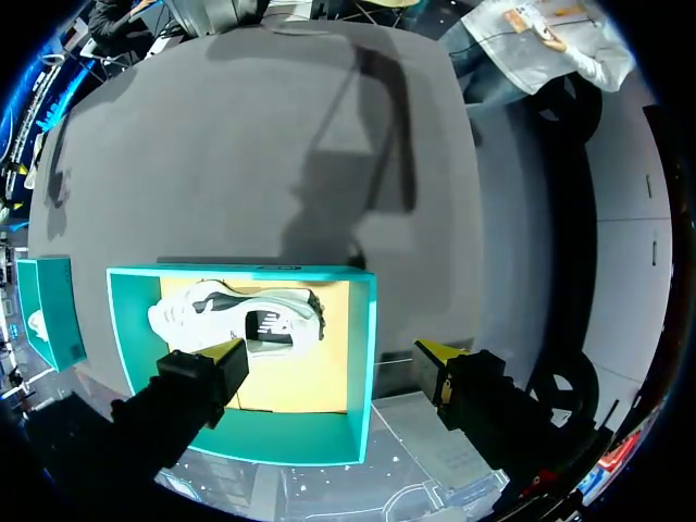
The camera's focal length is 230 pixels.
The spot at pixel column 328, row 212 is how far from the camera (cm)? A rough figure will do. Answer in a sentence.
The depth of the spot at pixel column 328, row 212 is 37cm.
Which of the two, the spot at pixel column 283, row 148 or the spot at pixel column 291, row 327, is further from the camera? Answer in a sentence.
Between the spot at pixel column 291, row 327 and the spot at pixel column 283, row 148, the one that lies farther from the camera is the spot at pixel column 283, row 148.
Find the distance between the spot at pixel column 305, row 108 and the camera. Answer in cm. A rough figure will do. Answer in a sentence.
Relative to the camera, the spot at pixel column 305, row 108 sits at a depth of 35cm.
